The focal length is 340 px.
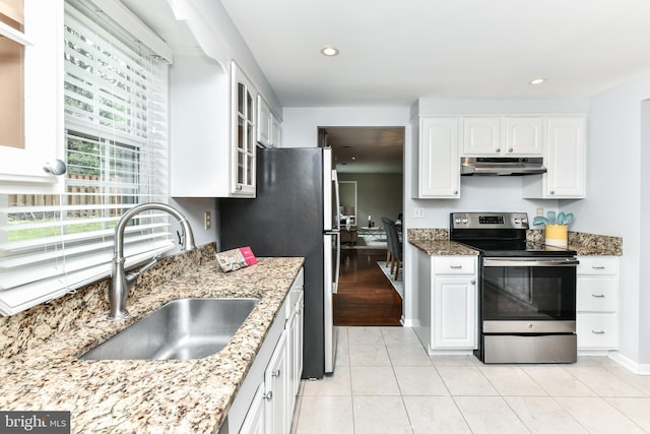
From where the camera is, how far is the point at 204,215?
2105mm

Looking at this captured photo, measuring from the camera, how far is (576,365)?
2635mm

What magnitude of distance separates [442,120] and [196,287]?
2601 millimetres

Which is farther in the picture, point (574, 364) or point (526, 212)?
point (526, 212)

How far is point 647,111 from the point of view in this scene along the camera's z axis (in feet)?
8.34

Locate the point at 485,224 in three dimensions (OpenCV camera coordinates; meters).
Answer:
(1.60, 0.07, 3.34)

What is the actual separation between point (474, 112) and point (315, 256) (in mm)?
2131

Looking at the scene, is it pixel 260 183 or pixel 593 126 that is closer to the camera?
pixel 260 183

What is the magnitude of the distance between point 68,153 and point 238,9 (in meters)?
1.15

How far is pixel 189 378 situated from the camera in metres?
0.75

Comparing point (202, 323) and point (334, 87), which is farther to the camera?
point (334, 87)

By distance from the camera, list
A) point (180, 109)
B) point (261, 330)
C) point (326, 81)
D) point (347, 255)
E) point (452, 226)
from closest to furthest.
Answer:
1. point (261, 330)
2. point (180, 109)
3. point (326, 81)
4. point (452, 226)
5. point (347, 255)

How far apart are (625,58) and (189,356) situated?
318 cm

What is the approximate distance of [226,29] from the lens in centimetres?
177

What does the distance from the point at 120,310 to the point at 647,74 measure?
12.0 ft

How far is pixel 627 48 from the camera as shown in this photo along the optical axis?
2123 mm

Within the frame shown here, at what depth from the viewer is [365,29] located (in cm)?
193

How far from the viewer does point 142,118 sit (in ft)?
4.98

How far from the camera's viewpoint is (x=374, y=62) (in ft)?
7.76

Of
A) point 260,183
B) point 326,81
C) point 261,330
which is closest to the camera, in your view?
point 261,330

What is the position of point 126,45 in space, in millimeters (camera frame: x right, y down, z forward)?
(-818, -708, 1383)

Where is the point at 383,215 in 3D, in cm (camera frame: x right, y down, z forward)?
(184, -3, 1056)

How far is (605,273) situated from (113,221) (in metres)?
3.42
